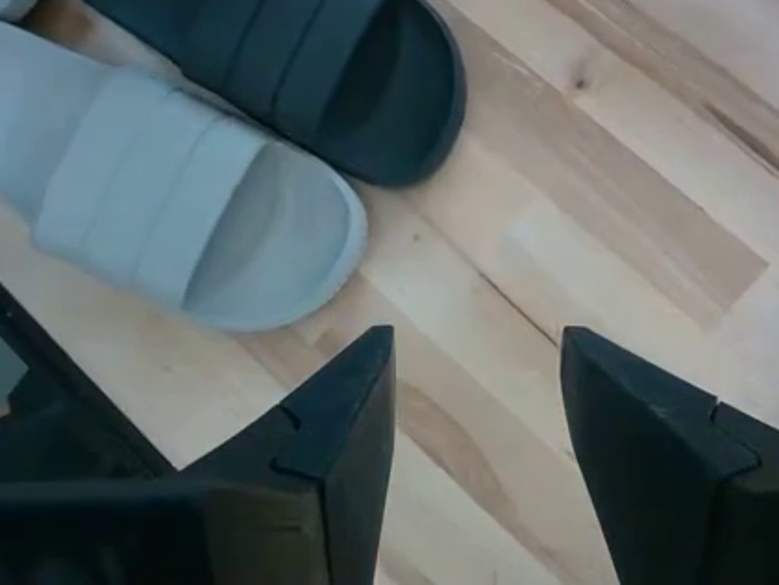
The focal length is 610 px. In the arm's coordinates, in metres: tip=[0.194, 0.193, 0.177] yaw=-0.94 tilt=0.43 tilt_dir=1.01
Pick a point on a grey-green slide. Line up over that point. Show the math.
Grey-green slide: at (198, 213)
Where the gripper would land: (521, 301)
Offset right in the image ≈ -0.136 m
Offset up in the image ≈ 0.039 m
Image right, in the arm's axes = (cos(yaw), sin(yaw)) = (cos(-0.94), sin(-0.94)) = (0.590, -0.808)
Image up, in the arm's axes = (-sin(yaw), cos(yaw)) = (0.808, 0.590)
Move = offset right · image right + offset up · image up = -0.136 · (0.590, -0.808) + 0.039 · (0.808, 0.590) = (-0.049, 0.133) m
New position = tip + move = (0.194, 0.193) + (-0.049, 0.133) = (0.145, 0.326) m
Length of the move = √((-0.049)² + 0.133²) = 0.142 m
Lined up already (within 0.02 m)? 0.142 ≥ 0.02, so no
